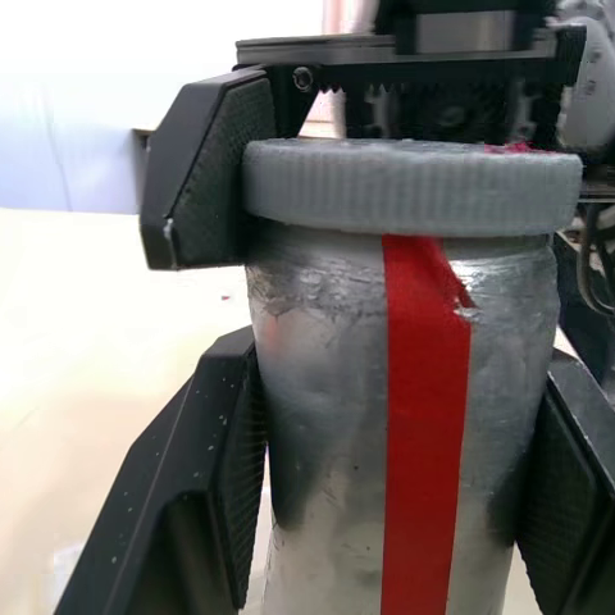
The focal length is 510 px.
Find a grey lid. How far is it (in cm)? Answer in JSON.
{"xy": [359, 186], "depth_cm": 5.7}
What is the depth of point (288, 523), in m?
0.078
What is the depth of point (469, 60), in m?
0.106
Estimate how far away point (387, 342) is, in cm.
6.1
